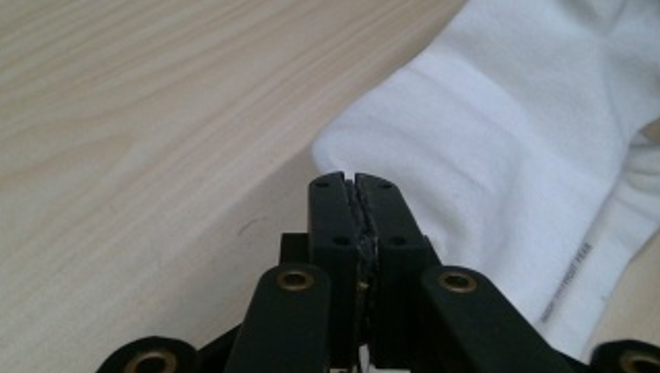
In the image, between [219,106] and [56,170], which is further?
[219,106]

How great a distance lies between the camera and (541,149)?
0.17 m

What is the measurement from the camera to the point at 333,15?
226mm

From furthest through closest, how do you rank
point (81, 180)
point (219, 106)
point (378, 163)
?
point (219, 106), point (81, 180), point (378, 163)

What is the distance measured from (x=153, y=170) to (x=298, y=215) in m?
0.06

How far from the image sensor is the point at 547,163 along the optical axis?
16.5 cm

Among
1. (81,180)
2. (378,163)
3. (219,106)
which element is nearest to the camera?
(378,163)

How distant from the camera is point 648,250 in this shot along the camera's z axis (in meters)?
0.18

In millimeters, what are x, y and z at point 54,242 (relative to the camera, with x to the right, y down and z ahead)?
(-92, 19, 146)

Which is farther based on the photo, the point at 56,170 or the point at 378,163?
the point at 56,170

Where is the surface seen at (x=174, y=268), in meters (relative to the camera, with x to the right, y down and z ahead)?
(-0.052, 0.028, 0.148)

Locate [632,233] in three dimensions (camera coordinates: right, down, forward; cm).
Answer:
(12.1, 1.9, 18.3)

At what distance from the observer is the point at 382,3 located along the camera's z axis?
238 mm

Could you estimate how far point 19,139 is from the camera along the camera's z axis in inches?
6.38

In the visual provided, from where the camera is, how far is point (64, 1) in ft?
0.66

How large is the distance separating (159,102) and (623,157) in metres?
0.18

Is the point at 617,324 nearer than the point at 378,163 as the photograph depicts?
No

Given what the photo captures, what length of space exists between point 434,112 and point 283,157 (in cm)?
6.1

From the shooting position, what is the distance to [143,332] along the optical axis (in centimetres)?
13.6

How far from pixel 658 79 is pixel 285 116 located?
0.471 ft

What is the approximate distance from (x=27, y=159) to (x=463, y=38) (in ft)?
0.54

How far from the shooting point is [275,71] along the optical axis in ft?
0.66
